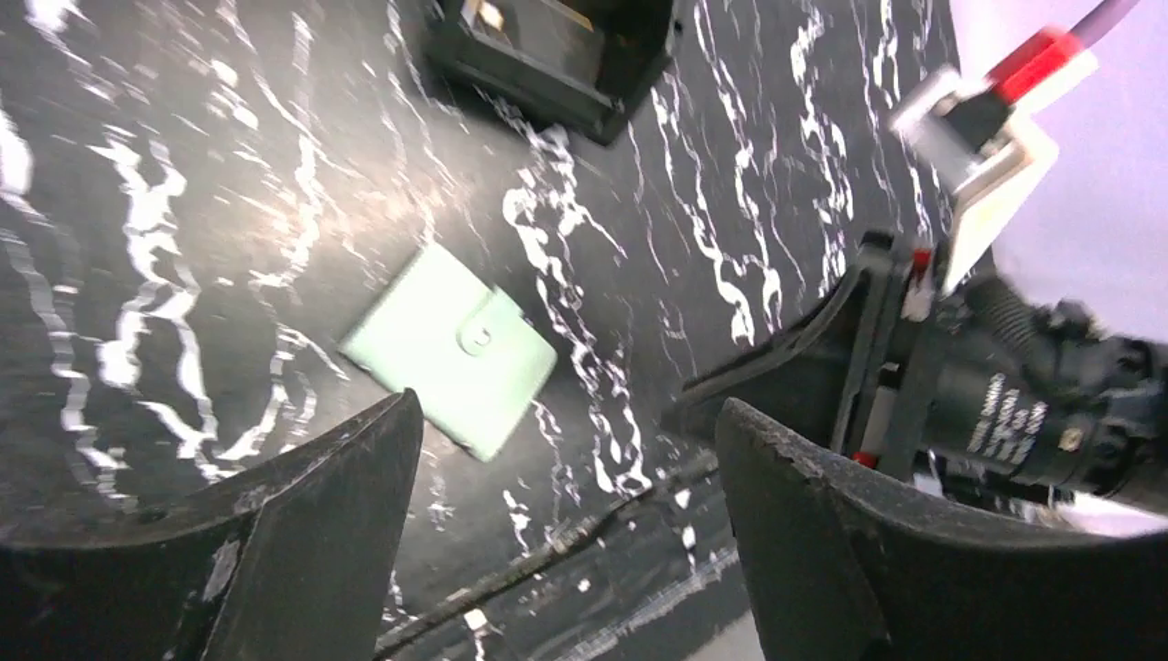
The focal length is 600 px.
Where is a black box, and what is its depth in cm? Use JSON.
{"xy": [573, 55], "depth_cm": 37.2}
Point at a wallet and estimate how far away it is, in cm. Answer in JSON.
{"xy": [444, 340], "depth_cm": 33.6}
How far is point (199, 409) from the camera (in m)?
0.283
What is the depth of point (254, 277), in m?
0.294
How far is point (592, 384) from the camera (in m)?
0.392
